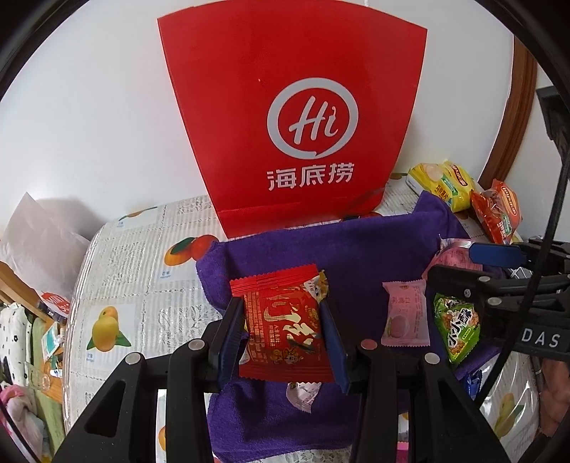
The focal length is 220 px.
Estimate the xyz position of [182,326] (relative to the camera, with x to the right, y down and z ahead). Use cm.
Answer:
(-10.9, 8.6, 21.3)

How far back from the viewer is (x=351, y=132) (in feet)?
0.597

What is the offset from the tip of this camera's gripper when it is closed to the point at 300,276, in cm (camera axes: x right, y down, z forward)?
(1.2, -1.8, 0.0)

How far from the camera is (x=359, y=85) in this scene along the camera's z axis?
14.0 cm

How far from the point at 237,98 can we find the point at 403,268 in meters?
0.252

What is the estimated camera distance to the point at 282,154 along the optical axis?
195mm

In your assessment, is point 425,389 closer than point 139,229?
Yes

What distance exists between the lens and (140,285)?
0.808 ft

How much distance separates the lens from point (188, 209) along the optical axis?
0.332 metres

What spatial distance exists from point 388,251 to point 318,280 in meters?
0.169

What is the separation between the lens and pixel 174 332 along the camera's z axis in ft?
0.683

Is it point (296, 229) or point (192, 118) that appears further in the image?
point (296, 229)

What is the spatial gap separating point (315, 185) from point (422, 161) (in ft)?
1.022

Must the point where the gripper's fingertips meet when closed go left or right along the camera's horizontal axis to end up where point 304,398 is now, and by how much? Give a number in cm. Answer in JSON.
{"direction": "right", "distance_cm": 2.0}

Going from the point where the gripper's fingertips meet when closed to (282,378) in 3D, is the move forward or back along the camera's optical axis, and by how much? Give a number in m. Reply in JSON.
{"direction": "back", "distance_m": 0.029}

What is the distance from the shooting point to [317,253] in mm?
249

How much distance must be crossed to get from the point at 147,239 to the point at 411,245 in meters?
0.385

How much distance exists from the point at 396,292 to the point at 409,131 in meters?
0.304

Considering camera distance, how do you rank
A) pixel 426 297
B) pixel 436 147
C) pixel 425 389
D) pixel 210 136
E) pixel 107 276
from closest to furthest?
pixel 425 389 → pixel 210 136 → pixel 426 297 → pixel 107 276 → pixel 436 147

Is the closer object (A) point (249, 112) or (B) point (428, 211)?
(A) point (249, 112)

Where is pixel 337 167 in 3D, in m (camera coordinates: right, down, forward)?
(0.060, -0.086, 0.218)

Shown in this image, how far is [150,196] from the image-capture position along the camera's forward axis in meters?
0.329

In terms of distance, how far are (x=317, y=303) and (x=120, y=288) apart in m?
0.277

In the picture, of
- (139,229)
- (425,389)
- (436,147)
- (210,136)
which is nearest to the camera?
(425,389)

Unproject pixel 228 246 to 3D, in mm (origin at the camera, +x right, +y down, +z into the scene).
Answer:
(-58, -1, 235)

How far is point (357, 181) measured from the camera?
239 mm

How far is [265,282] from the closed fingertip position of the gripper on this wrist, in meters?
0.017
